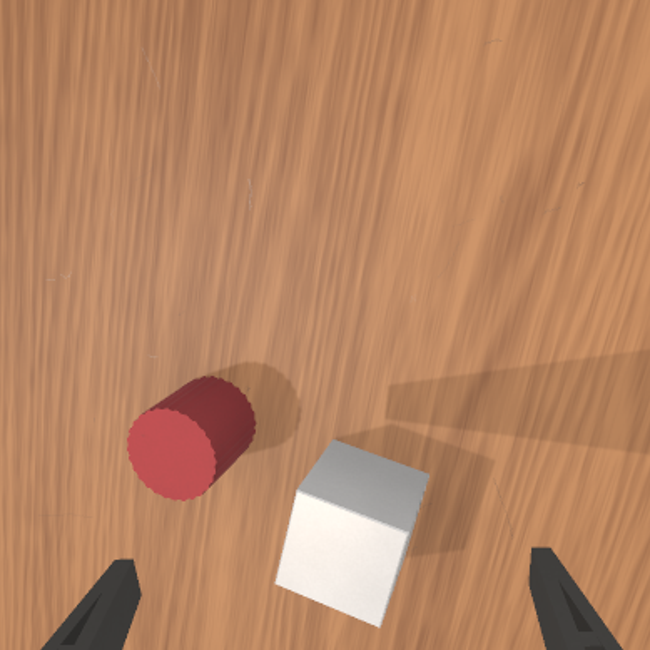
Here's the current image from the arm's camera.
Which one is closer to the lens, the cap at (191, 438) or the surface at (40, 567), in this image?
The cap at (191, 438).
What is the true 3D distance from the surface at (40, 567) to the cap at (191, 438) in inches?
4.1 inches.
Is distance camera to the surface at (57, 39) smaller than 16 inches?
Yes.
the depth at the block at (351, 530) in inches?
5.8 inches.
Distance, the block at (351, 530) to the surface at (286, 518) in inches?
1.7 inches.
